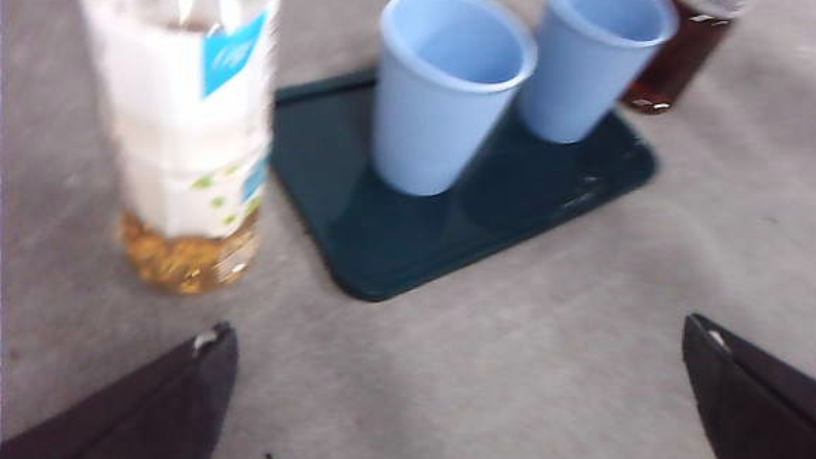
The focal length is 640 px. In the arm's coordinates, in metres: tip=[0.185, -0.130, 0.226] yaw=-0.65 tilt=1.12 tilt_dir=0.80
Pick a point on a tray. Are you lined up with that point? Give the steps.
Tray: pixel (408, 252)
Where the gripper would land if lowered vertically: below the picture
Gap right in the picture ≈ 0.015 m
Gap up in the picture ≈ 0.167 m
Picture right, in the arm's axes = (cos(yaw), sin(yaw)) = (cos(-0.65), sin(-0.65)) = (0.796, -0.605)
Picture up, in the arm's axes = (-sin(yaw), cos(yaw)) = (0.605, 0.796)
Move = gap right · picture right + gap up · picture up = 0.015 · (0.796, -0.605) + 0.167 · (0.605, 0.796) = (0.113, 0.124) m
New position = tip + move = (0.185, -0.130) + (0.113, 0.124) = (0.298, -0.006) m
Distance to move = √(0.113² + 0.124²) = 0.168 m
Lined up (within 0.02 m)? 0.168 ≥ 0.02, so no
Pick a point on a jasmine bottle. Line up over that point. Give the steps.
Jasmine bottle: pixel (177, 85)
Where the gripper would land if lowered vertically: below the picture
Gap right in the picture ≈ -0.088 m
Gap up in the picture ≈ 0.110 m
Picture right, in the arm's axes = (cos(yaw), sin(yaw)) = (cos(-0.65), sin(-0.65)) = (0.796, -0.605)
Picture up, in the arm's axes = (-sin(yaw), cos(yaw)) = (0.605, 0.796)
Move = gap right · picture right + gap up · picture up = -0.088 · (0.796, -0.605) + 0.110 · (0.605, 0.796) = (-0.003, 0.141) m
New position = tip + move = (0.185, -0.130) + (-0.003, 0.141) = (0.182, 0.011) m
Distance to move = √((-0.003)² + 0.141²) = 0.141 m
Lined up already (within 0.02 m)? 0.141 ≥ 0.02, so no
